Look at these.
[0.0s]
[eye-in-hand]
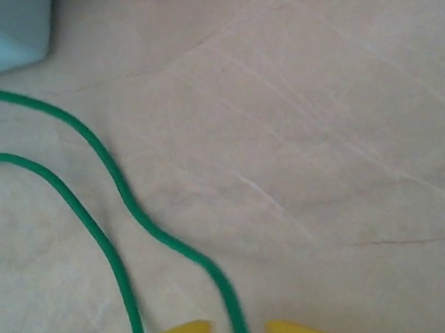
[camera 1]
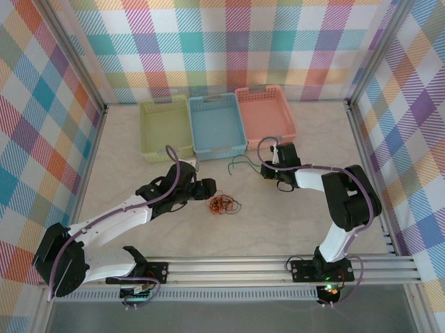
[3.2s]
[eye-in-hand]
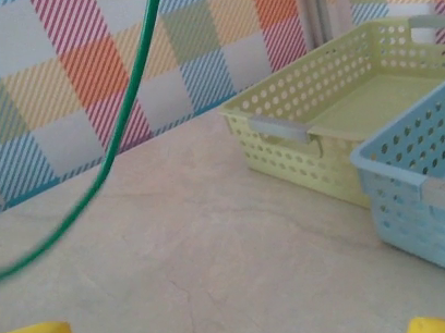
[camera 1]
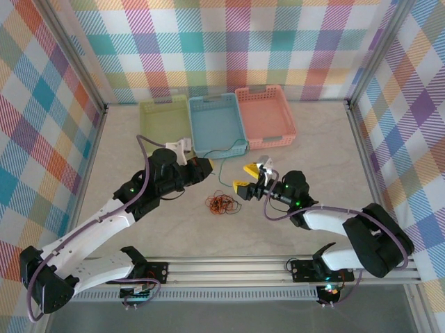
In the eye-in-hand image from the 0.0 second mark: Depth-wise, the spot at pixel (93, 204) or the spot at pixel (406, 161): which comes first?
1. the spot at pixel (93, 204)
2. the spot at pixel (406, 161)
2
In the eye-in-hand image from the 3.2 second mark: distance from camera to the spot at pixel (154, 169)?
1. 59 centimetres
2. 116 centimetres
1
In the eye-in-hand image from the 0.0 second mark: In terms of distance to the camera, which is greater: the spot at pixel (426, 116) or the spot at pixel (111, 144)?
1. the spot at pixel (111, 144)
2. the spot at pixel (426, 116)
1
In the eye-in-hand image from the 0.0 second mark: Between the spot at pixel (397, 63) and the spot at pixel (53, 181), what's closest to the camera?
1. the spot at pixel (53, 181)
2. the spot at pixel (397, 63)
2
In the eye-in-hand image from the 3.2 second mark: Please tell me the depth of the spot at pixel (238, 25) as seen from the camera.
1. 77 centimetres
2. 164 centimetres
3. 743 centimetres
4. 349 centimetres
1
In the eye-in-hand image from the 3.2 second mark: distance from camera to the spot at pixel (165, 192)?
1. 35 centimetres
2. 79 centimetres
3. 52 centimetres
3
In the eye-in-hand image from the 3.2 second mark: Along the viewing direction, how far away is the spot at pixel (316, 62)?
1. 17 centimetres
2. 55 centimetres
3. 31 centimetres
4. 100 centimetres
2
